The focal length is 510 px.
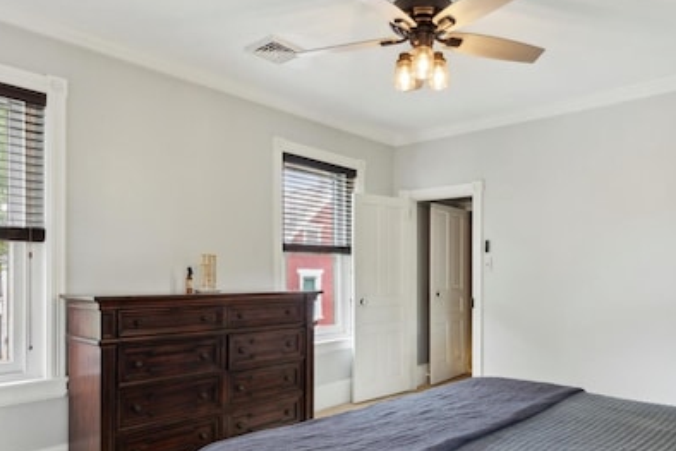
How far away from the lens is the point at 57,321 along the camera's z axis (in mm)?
2966

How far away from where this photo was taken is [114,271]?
10.6 feet

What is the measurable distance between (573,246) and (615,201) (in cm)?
45

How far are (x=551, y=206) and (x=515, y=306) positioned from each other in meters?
0.88

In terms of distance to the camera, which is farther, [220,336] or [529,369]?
[529,369]

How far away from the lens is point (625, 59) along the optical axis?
3.29 m

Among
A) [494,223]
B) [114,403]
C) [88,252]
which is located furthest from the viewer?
[494,223]

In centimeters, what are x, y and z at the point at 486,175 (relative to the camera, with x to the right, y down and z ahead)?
(134, -43, 454)

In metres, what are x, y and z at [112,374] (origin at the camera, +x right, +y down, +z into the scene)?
(-1.15, 0.78, 2.66)

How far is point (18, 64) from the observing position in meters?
3.00

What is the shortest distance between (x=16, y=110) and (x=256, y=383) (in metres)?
2.06

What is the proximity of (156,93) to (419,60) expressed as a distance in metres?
2.03

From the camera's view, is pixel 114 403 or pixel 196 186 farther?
pixel 196 186

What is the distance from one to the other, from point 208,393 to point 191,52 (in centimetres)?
213

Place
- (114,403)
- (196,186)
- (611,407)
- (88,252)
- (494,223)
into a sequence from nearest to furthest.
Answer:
(611,407), (114,403), (88,252), (196,186), (494,223)

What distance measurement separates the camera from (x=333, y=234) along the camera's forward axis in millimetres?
4670

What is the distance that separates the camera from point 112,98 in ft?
10.9

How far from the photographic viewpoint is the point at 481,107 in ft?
14.0

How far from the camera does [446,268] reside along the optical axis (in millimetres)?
5597

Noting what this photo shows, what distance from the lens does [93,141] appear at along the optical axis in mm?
3212

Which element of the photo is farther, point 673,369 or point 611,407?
point 673,369

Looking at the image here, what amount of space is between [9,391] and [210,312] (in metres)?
1.09

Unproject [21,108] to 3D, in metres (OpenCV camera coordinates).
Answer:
(-1.72, -0.62, 3.02)
